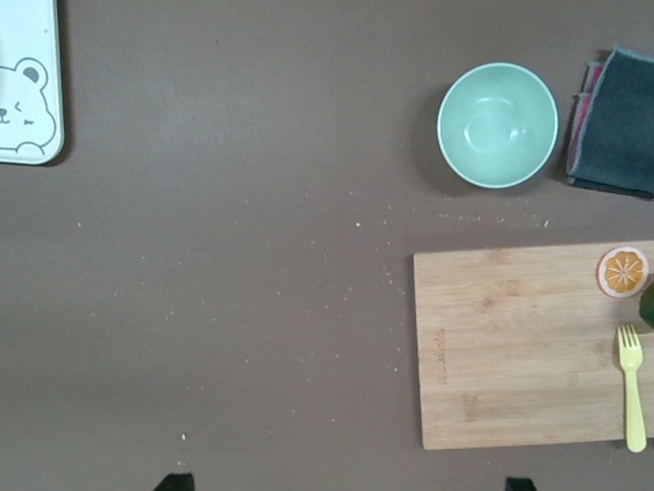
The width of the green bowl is twelve centimetres.
